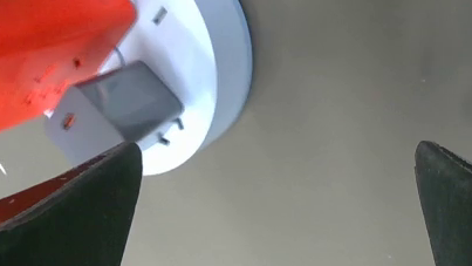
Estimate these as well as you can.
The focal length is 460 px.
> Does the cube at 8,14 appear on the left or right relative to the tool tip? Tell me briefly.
The cube at 8,14 lies to the gripper's left.
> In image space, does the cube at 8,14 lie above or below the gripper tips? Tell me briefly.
In the shot, the cube at 8,14 is above the gripper tips.
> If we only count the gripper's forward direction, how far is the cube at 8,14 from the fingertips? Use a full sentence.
For the fingertips to be even with the cube at 8,14, the arm must advance 16 millimetres.
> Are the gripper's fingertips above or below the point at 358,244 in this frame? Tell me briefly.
The gripper's fingertips appear above the point at 358,244 in the frame.
